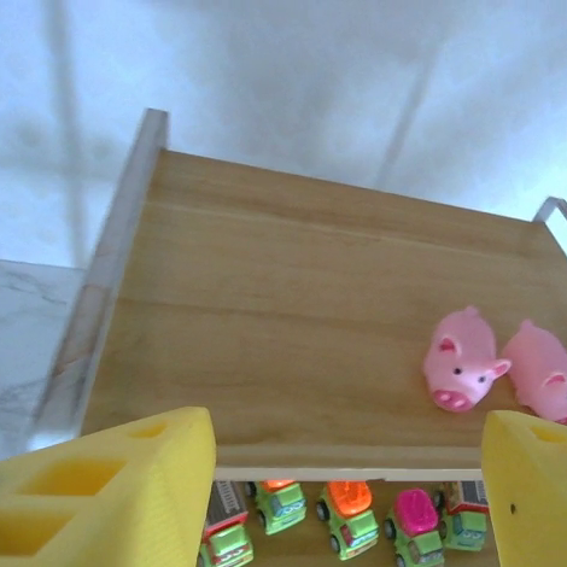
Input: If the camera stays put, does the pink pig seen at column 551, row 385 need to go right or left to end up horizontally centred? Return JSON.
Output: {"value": "left"}
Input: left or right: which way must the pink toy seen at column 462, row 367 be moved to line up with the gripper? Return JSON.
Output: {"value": "left"}
